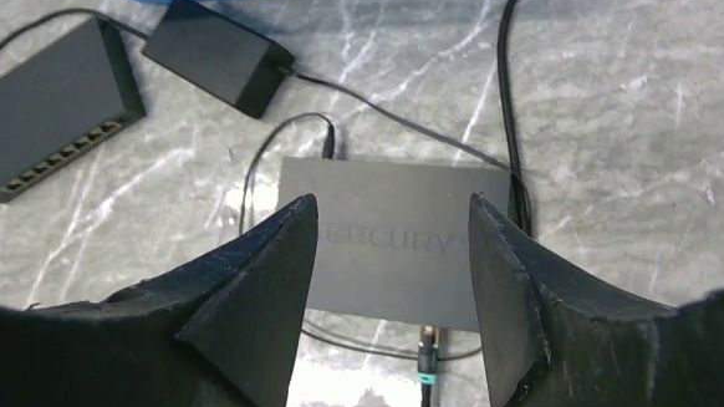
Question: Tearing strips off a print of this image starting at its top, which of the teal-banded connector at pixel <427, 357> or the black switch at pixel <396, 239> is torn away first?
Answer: the black switch

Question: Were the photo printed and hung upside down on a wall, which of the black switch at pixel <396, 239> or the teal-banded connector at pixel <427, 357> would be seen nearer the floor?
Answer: the black switch

